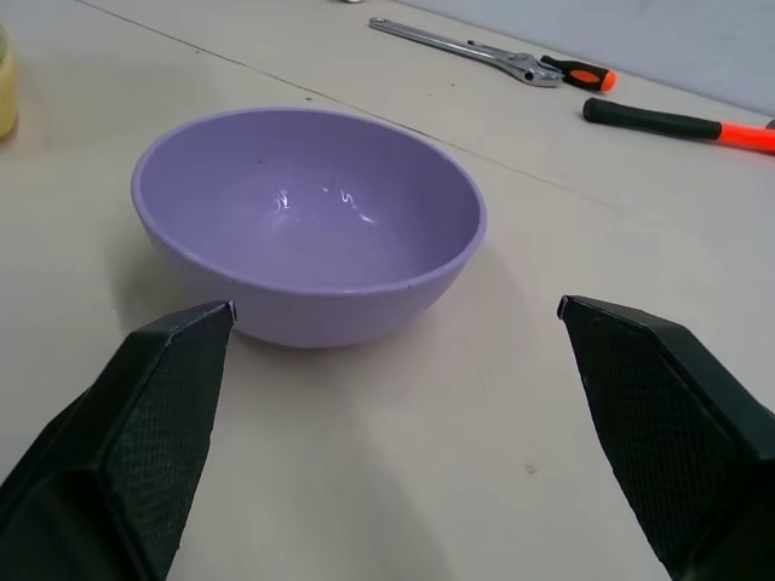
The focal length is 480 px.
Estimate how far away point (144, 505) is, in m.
0.06
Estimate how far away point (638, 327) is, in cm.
7.6
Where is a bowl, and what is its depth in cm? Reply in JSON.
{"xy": [309, 219], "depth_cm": 23.6}
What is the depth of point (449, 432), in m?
0.17
